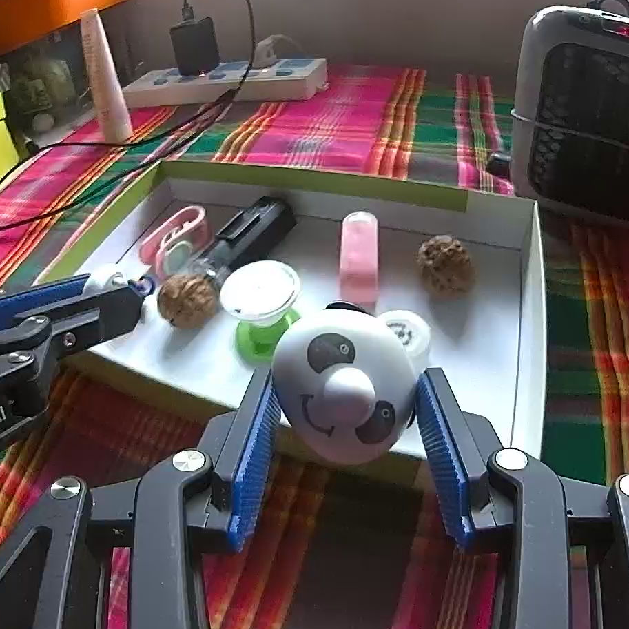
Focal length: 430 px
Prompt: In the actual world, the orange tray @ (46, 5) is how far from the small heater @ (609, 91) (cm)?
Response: Roughly 58.1 cm.

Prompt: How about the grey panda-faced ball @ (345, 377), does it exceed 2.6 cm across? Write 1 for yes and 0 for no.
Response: 1

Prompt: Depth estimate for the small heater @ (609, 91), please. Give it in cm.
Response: Roughly 18.2 cm.

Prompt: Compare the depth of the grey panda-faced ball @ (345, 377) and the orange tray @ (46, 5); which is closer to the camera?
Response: The grey panda-faced ball.

